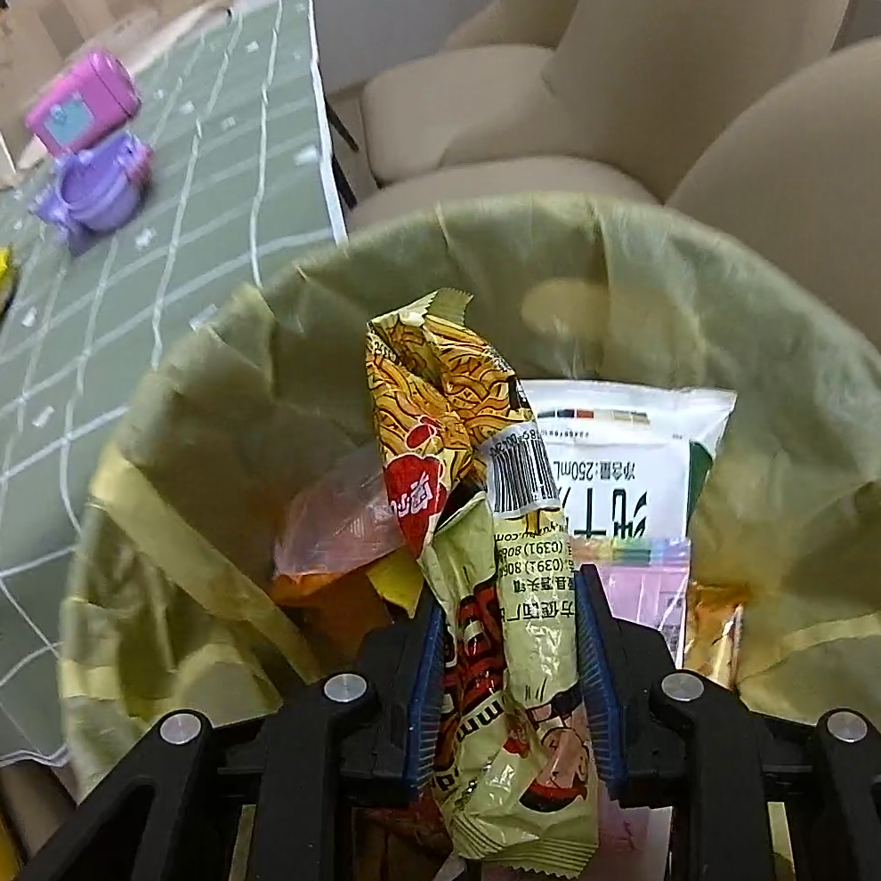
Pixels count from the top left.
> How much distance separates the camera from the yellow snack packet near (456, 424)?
It's roughly 12.3cm from the lens.
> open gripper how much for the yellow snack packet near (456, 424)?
About 2.8cm across.
